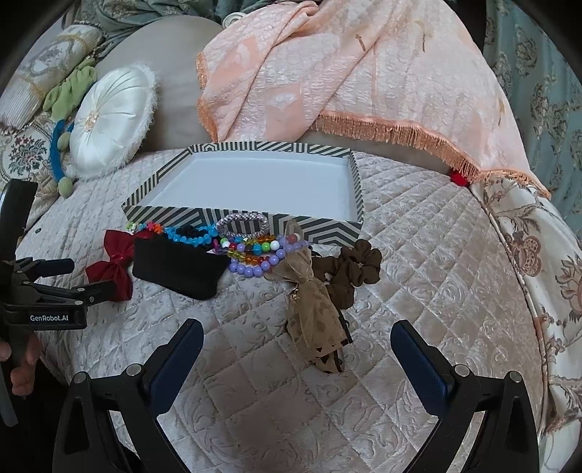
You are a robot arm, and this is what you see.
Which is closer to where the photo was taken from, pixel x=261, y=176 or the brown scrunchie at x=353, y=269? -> I'd say the brown scrunchie at x=353, y=269.
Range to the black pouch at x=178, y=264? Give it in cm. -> About 18.4 cm from the camera.
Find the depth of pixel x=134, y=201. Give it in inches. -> Roughly 10.8 in from the viewpoint.
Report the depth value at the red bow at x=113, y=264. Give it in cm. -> 19.2 cm, roughly.
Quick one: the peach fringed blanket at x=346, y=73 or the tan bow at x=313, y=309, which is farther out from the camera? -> The peach fringed blanket is further away.
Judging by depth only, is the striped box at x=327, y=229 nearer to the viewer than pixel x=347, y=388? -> no
